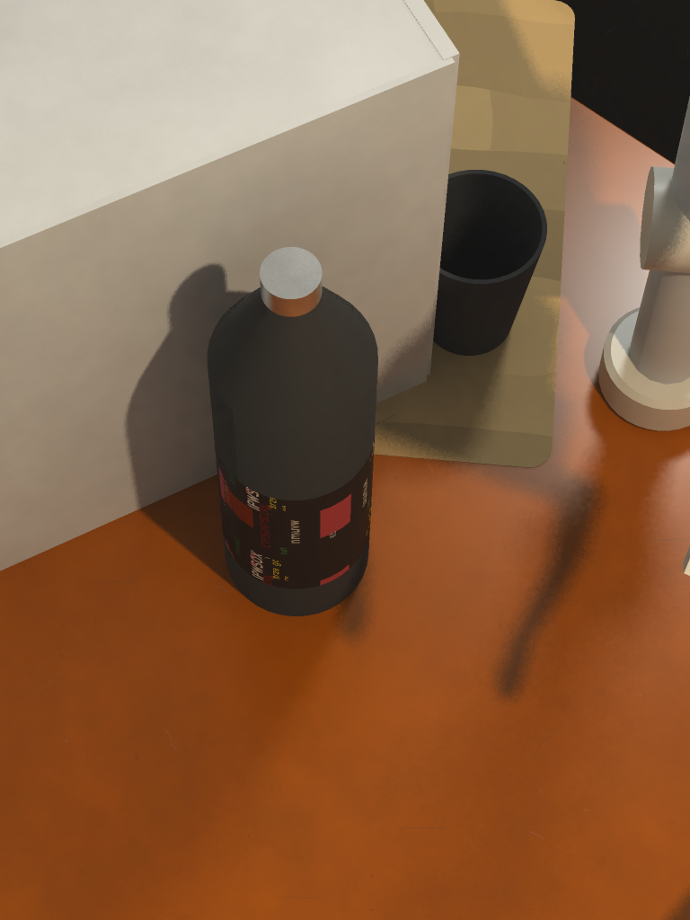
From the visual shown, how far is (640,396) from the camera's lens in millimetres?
1297

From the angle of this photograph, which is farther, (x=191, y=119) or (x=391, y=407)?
(x=391, y=407)

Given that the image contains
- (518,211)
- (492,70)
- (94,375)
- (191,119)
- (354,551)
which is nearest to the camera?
(191,119)

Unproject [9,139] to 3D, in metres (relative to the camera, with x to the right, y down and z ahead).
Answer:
(-0.165, -0.157, 1.030)

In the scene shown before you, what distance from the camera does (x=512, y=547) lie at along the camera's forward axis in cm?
128.5

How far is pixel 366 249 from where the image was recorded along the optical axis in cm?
116.6

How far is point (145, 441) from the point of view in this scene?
1.23 metres

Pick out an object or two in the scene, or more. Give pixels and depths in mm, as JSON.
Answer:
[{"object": "bottle", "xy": [294, 437], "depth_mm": 1063}]

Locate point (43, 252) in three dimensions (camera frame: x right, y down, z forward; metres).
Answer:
(-0.147, -0.101, 1.020)

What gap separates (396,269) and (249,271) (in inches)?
4.35

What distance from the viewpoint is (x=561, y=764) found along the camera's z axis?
4.003ft

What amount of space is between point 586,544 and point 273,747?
9.11 inches

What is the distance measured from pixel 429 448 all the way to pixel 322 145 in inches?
12.02

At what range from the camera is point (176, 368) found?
1.17 m

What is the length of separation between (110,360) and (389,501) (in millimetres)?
240

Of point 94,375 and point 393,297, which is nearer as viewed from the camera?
point 94,375

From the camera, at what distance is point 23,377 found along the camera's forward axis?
3.627ft

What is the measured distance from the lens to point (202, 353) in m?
1.17
